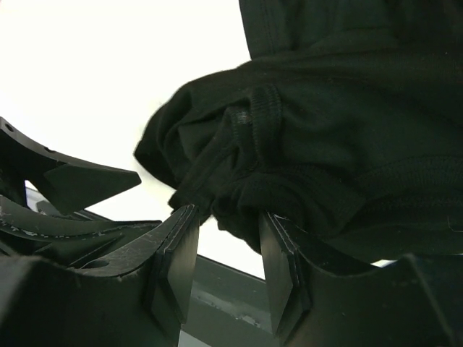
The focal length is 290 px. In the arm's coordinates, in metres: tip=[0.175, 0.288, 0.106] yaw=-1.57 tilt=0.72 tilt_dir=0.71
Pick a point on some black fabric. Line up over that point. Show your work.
Black fabric: at (333, 133)
Where the gripper would land: (230, 203)
Gap right in the image ≈ 0.045 m
Gap up in the image ≈ 0.039 m
Image right, in the arm's axes = (cos(yaw), sin(yaw)) = (cos(-1.57), sin(-1.57)) = (0.001, -1.000)
Image up, in the arm's axes = (-sin(yaw), cos(yaw)) = (1.000, 0.001)
Move = gap right × image right + gap up × image up = 0.045 × (0.001, -1.000) + 0.039 × (1.000, 0.001) = (0.039, -0.045) m
New position = tip + move = (0.175, 0.288) + (0.039, -0.045) = (0.214, 0.243) m
Distance to move = √(0.039² + (-0.045)²) = 0.060 m
Lined up before the move (within 0.02 m)? 0.060 ≥ 0.02, so no
